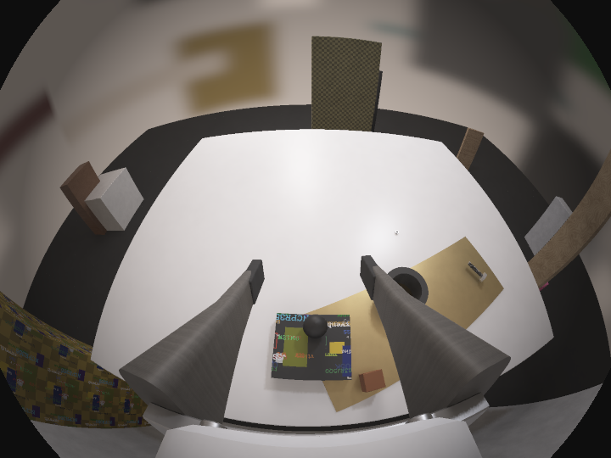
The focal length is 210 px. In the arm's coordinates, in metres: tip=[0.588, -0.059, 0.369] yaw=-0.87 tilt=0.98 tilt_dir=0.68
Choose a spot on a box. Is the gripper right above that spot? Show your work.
Box: pixel (311, 352)
Spot straight below the gripper: (309, 344)
Gap right in the picture ~ 0.001 m
Gap up in the picture ~ -0.017 m
Picture right, in the arm's axes = (cos(yaw), sin(yaw)) = (cos(-0.87), sin(-0.87)) = (0.645, -0.764)
Picture up, in the arm's axes = (-sin(yaw), cos(yaw)) = (0.764, 0.645)
Move = gap right * picture right + gap up * picture up = 0.001 * (0.645, -0.764) + (-0.017) * (0.764, 0.645) = (-0.012, -0.012) m
New position = tip + move = (0.588, -0.059) + (-0.012, -0.012) = (0.576, -0.071) m
Length of the move = sqrt((-0.012)**2 + (-0.012)**2) = 0.017 m
Lined up (within 0.02 m)? 0.017 < 0.02, so yes
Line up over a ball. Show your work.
Ball: pixel (315, 326)
Spot straight below the gripper: (309, 344)
Gap right in the picture ~ 0.010 m
Gap up in the picture ~ 0.026 m
Picture right, in the arm's axes = (cos(yaw), sin(yaw)) = (cos(-0.87), sin(-0.87)) = (0.645, -0.764)
Picture up, in the arm's axes = (-sin(yaw), cos(yaw)) = (0.764, 0.645)
Move = gap right * picture right + gap up * picture up = 0.010 * (0.645, -0.764) + 0.026 * (0.764, 0.645) = (0.026, 0.009) m
New position = tip + move = (0.588, -0.059) + (0.026, 0.009) = (0.614, -0.050) m
Length of the move = sqrt(0.026**2 + 0.009**2) = 0.028 m
Lined up to begin with (within 0.02 m)? 0.028 >= 0.02, so no
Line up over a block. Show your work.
Block: pixel (372, 381)
Spot straight below the gripper: (309, 344)
Gap right in the picture ~ 0.110 m
Gap up in the picture ~ -0.084 m
Picture right, in the arm's axes = (cos(yaw), sin(yaw)) = (cos(-0.87), sin(-0.87)) = (0.645, -0.764)
Picture up, in the arm's axes = (-sin(yaw), cos(yaw)) = (0.764, 0.645)
Move = gap right * picture right + gap up * picture up = 0.110 * (0.645, -0.764) + (-0.084) * (0.764, 0.645) = (0.007, -0.138) m
New position = tip + move = (0.588, -0.059) + (0.007, -0.138) = (0.595, -0.197) m
Length of the move = sqrt(0.007**2 + (-0.138)**2) = 0.138 m
Lined up to begin with (within 0.02 m)? 0.138 >= 0.02, so no
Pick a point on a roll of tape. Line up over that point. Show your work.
Roll of tape: pixel (411, 282)
Spot straight below the gripper: (309, 344)
Gap right in the picture ~ 0.238 m
Gap up in the picture ~ 0.119 m
Picture right, in the arm's axes = (cos(yaw), sin(yaw)) = (cos(-0.87), sin(-0.87)) = (0.645, -0.764)
Picture up, in the arm's axes = (-sin(yaw), cos(yaw)) = (0.764, 0.645)
Move = gap right * picture right + gap up * picture up = 0.238 * (0.645, -0.764) + 0.119 * (0.764, 0.645) = (0.244, -0.105) m
New position = tip + move = (0.588, -0.059) + (0.244, -0.105) = (0.832, -0.164) m
Length of the move = sqrt(0.244**2 + (-0.105)**2) = 0.266 m
Lined up to begin with (within 0.02 m)? 0.266 >= 0.02, so no
